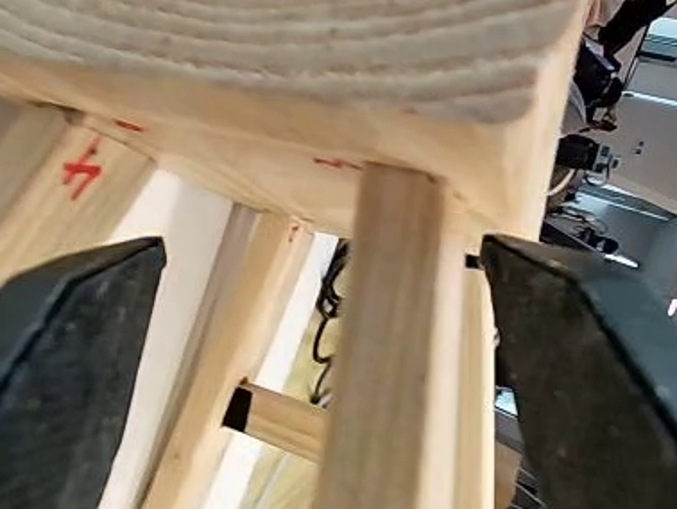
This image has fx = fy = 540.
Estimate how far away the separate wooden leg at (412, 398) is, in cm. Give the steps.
True size ~ 1.9 cm
Edge pixels: (336, 389), (456, 404)
Size in the image = sqrt((456 - 336)**2 + (404 - 389)**2) = 121 px
Distance from the camera = focal length * true size / size in the image = 540 * 1.9 / 121 = 8.5 cm
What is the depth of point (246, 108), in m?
0.09
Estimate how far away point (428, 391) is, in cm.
8.2
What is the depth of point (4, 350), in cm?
6.1
